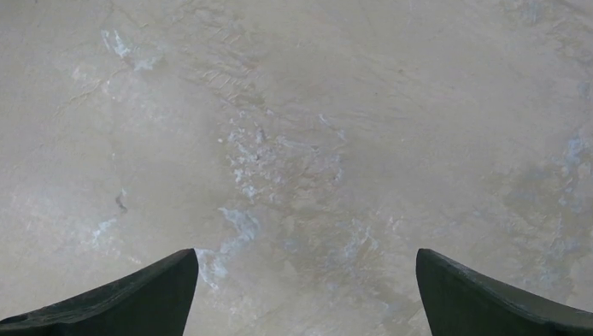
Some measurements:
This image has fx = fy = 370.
The photo places point (20, 141) at a depth of 27.3 cm.
The z-distance from the camera to point (78, 147) is 27.2 cm.
The estimated depth of point (390, 167) from the camera is 26.7 cm.
Measured point to point, point (20, 141) and point (560, 7) are 40.9 cm apart.
